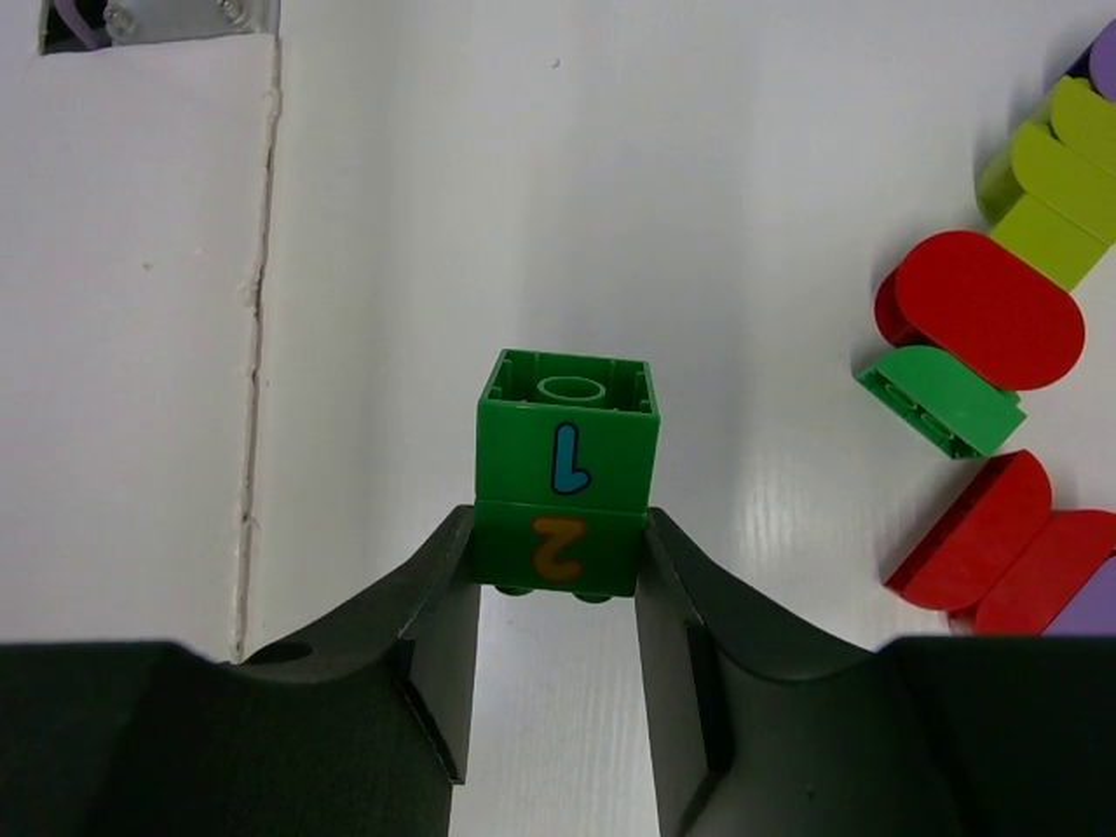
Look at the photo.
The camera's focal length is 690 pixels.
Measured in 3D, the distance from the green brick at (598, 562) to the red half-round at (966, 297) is 174 mm.
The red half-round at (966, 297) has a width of 40 mm.
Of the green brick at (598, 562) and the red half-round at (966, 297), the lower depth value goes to the green brick.
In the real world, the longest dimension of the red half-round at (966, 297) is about 63 mm.
